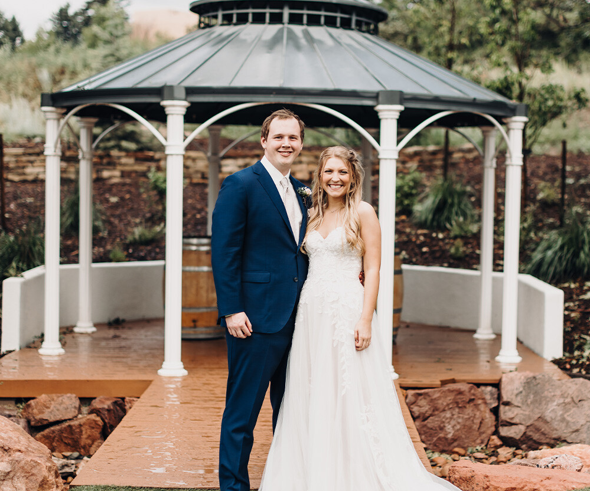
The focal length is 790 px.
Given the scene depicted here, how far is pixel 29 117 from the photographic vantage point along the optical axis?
1801 cm

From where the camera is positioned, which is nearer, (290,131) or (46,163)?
(290,131)

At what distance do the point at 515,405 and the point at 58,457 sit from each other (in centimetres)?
410

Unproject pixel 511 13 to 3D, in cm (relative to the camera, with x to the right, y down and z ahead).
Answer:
(366, -394, 1347)

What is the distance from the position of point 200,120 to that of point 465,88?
4.28 m

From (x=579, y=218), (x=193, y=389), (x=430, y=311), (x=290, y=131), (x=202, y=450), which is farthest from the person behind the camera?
(x=579, y=218)

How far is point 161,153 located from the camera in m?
17.8

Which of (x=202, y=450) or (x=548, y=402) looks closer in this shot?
(x=202, y=450)

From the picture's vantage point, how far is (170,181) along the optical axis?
747cm

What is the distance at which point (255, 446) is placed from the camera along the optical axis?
563 cm

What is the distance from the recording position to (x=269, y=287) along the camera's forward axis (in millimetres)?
4286

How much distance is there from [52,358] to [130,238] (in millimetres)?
6758

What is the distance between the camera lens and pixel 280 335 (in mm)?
4308

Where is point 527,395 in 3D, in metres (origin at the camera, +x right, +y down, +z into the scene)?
(2.13, 1.38, 7.27)

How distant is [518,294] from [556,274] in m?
2.12

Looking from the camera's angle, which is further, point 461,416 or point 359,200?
point 461,416

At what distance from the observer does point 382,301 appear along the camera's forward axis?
297 inches

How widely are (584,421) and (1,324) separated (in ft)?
23.9

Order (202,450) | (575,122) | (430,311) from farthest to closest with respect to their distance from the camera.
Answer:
1. (575,122)
2. (430,311)
3. (202,450)

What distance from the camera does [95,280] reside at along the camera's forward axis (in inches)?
409

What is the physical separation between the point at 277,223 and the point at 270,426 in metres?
2.34

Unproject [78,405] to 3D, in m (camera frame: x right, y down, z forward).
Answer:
(-1.97, 1.46, 7.14)

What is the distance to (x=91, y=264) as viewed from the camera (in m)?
9.89
